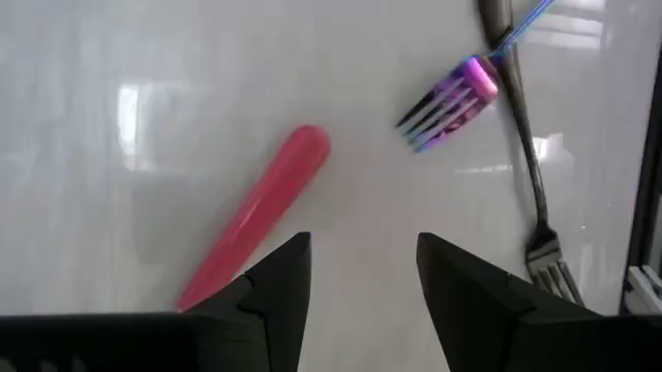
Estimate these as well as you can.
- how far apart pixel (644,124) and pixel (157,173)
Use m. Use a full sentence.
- distance from pixel (644,124) to pixel (157,173) is roughly 0.382 m
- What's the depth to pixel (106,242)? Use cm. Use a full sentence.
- The estimated depth of pixel (106,242) from the camera is 16.7 cm.
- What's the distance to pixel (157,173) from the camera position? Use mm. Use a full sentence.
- The z-distance from the camera to pixel (157,173) is 171 mm.
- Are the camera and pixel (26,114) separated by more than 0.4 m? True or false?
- false
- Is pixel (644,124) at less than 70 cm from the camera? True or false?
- true
